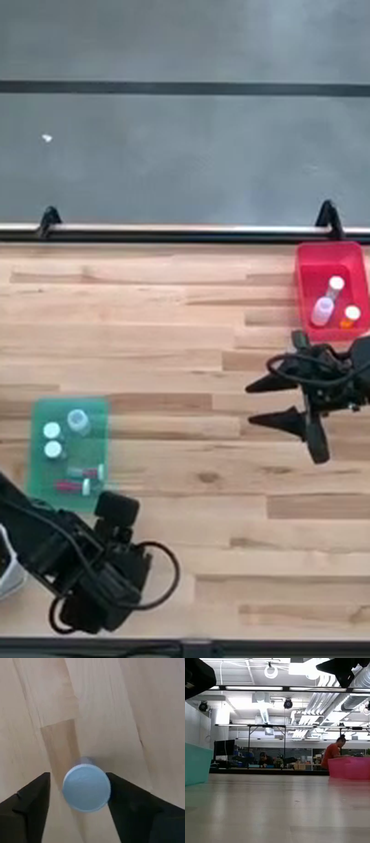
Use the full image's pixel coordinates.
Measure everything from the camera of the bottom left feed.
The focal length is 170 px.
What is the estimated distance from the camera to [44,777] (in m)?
0.092

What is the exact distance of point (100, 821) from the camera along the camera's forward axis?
6.26 inches

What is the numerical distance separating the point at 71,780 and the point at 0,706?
0.108m

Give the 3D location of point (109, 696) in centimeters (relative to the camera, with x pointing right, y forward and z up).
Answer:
(1.4, 15.0, 4.7)

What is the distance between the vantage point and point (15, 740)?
14.7 centimetres

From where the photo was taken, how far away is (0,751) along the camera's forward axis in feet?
0.481

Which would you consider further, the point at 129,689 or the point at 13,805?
the point at 129,689

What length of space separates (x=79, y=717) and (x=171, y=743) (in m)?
0.083

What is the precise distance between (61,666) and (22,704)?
0.048 m

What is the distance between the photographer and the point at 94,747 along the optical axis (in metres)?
0.153

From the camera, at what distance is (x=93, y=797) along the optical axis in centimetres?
9.0

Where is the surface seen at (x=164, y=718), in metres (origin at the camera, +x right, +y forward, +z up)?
(0.061, 0.155, 0.028)

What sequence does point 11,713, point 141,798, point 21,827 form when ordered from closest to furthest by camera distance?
point 21,827 < point 141,798 < point 11,713

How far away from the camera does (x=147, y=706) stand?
15.3cm

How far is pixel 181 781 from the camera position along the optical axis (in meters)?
0.160

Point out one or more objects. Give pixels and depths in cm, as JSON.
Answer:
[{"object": "white cap", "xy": [86, 787], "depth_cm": 8.9}]

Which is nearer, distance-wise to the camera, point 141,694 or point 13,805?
point 13,805

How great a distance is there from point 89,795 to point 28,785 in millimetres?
32
